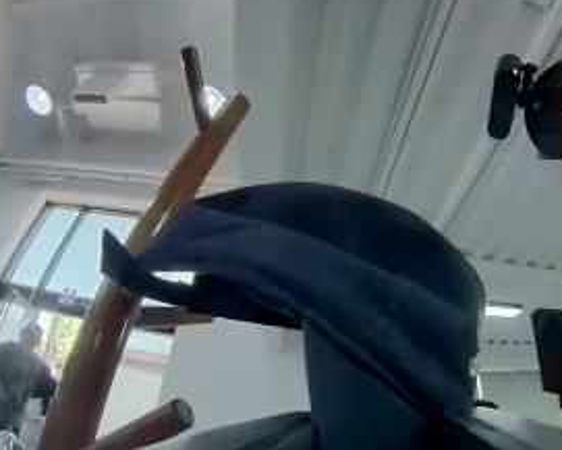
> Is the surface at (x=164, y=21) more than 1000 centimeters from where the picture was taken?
no
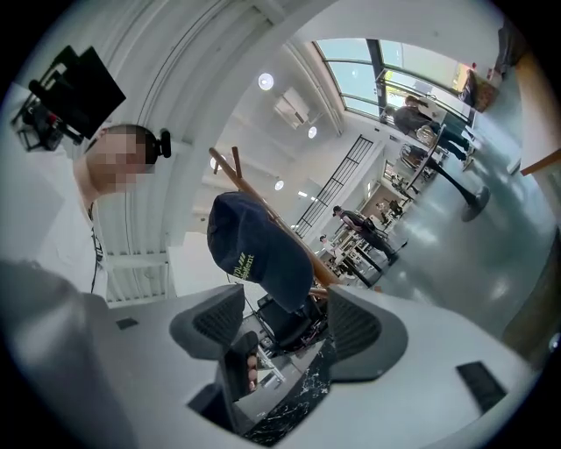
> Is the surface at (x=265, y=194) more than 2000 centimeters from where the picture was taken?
no
